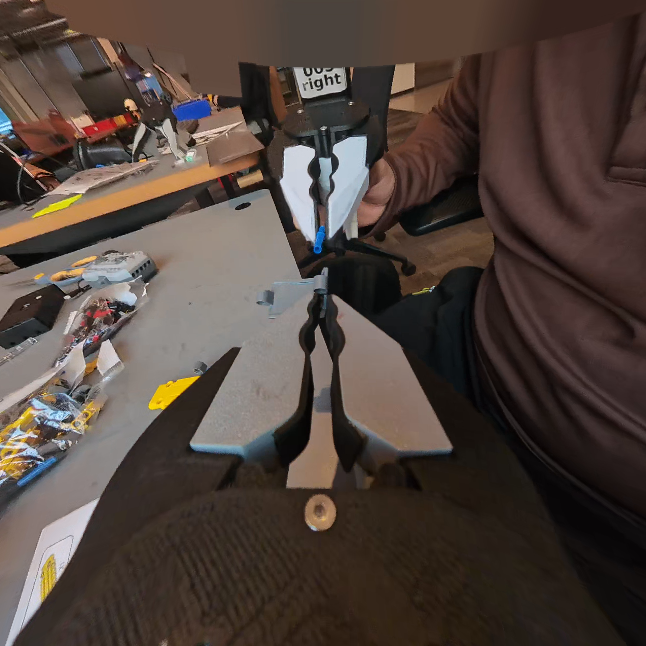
How far is the point at (190, 245) from where the picture was taken (centimetres)? Reply in plain English. Answer: Depth: 48.1 cm.
I want to know how far the grey table at pixel (209, 265) is from the camera. I need it in centimetres. Reply in plain English. Answer: The camera is 40.6 cm from the grey table at pixel (209, 265).
Estimate how far from the lens the point at (267, 190) is. I need it in centimetres. Reply in plain English. Answer: The depth is 60.3 cm.
what is distance of the point at (491, 109) to the camera
I need it in centimetres. Reply in plain English. Answer: Roughly 24.4 cm.
Depth-wise, which is further back, the point at (424, 247) or the point at (557, 265)? Reply in plain English. Answer: It's the point at (424, 247).
Next, the distance between the point at (424, 247) and the grey table at pixel (209, 265). I need it in centimetres. Reply in plain English. Answer: The distance is about 134.9 cm.
In the actual world, the point at (491, 109) is how far from the point at (253, 327) (centimetres)? Reply in plain English. Answer: Estimated: 30.0 cm.
